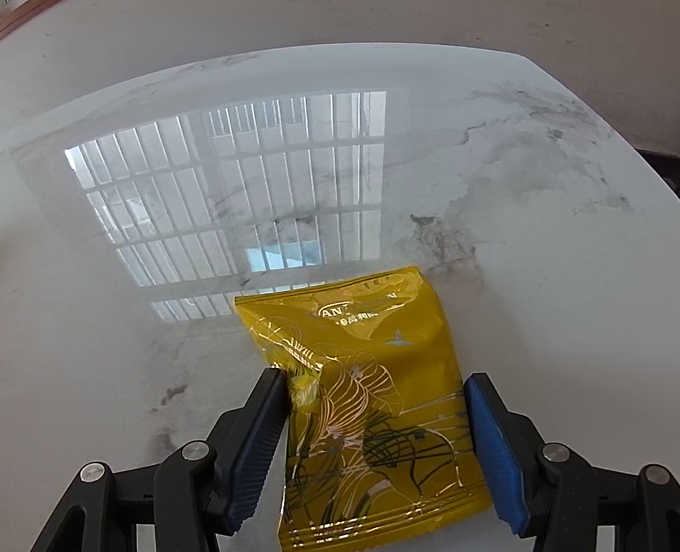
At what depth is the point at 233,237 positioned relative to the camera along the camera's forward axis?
0.590 ft

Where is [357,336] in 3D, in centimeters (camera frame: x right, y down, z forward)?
(0.5, 1.9, 11.3)

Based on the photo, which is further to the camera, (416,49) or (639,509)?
(416,49)

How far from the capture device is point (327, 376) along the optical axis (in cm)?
10.2

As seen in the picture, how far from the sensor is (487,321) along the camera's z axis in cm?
14.1

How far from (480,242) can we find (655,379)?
10.8 centimetres

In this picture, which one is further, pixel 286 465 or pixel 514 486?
pixel 286 465

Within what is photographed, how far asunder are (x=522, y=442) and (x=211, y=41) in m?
1.115

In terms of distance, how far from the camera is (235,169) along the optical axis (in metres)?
0.221

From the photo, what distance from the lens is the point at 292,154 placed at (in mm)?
227

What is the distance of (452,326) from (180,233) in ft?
0.472

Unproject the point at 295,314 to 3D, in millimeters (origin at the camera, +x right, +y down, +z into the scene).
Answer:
(-15, 13, 123)

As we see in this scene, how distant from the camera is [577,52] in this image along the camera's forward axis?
0.889m

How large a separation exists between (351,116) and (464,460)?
24.3cm

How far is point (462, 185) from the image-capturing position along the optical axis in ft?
0.654

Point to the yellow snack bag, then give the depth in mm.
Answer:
[370, 414], 98 mm

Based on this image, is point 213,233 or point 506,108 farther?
point 506,108

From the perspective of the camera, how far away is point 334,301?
0.418 ft
